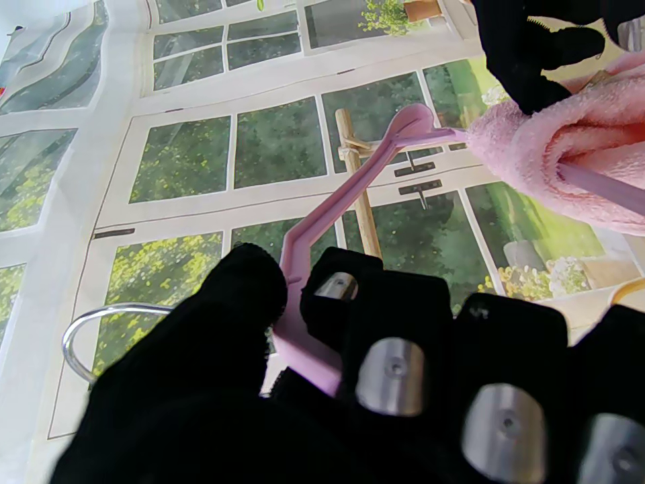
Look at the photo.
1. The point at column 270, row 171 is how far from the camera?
Along the camera's viewing axis, the point at column 270, row 171 is 68.2 cm out.
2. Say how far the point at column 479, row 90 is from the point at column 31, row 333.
From the point at column 479, row 90 to the point at column 31, row 333 it is 84.0 cm.
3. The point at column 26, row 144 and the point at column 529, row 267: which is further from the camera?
Ranking the point at column 26, row 144 and the point at column 529, row 267 by depth, the farther comes out as the point at column 26, row 144.
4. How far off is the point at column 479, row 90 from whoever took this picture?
The point at column 479, row 90 appears at a camera distance of 68.8 cm.
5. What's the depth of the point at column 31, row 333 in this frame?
The point at column 31, row 333 has a depth from the camera of 55.6 cm.
